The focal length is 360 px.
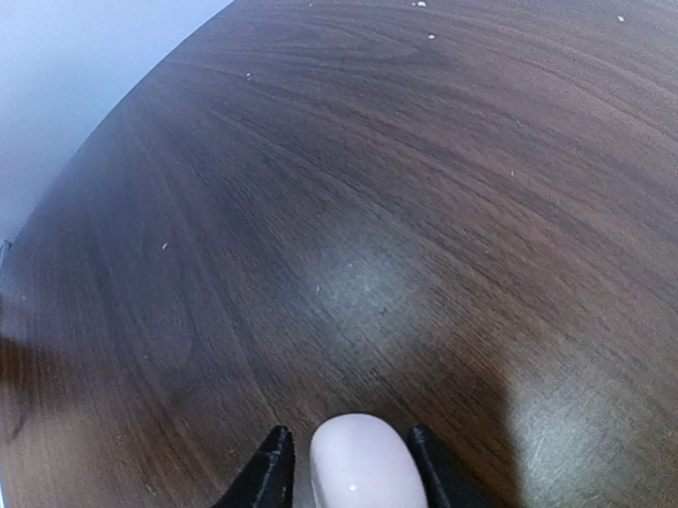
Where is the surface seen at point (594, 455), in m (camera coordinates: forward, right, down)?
(0.072, 0.070, 0.057)

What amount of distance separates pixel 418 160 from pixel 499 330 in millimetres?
78

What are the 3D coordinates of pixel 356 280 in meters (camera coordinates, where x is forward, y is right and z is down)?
(0.130, 0.004, 0.011)

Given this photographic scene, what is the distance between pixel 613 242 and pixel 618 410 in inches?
2.13

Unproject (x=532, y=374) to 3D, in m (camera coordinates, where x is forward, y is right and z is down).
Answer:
(0.091, 0.055, 0.036)

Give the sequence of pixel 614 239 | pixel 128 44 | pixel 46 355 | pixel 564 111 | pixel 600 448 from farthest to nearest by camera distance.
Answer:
1. pixel 128 44
2. pixel 46 355
3. pixel 564 111
4. pixel 614 239
5. pixel 600 448

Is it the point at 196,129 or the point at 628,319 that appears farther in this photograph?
the point at 196,129

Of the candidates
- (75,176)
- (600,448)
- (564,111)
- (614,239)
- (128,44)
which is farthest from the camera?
(128,44)

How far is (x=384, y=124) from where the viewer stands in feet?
0.536

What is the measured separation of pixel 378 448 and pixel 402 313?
5.2cm

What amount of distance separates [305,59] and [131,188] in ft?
0.541

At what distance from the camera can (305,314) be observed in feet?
0.432

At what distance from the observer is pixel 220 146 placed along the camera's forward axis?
0.214 m

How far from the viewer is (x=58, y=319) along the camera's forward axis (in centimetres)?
21.3

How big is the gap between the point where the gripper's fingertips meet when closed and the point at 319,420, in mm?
21

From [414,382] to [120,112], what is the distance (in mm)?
471

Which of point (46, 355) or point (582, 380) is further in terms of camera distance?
point (46, 355)

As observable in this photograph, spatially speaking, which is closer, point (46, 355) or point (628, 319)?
point (628, 319)

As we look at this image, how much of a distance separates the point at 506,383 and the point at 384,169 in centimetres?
9.8

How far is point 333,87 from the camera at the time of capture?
196 mm

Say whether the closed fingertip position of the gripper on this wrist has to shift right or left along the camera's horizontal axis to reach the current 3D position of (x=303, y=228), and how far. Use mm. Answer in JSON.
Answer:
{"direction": "left", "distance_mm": 19}

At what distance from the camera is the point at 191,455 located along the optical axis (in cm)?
12.0

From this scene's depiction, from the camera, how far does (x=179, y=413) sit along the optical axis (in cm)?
13.2

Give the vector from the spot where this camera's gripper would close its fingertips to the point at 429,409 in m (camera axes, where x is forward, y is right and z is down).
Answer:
(0.007, 0.024, -0.007)

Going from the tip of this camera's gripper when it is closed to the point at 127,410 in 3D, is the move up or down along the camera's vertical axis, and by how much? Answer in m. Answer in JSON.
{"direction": "down", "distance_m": 0.024}

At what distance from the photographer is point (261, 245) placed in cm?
15.8

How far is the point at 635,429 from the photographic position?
7.0 centimetres
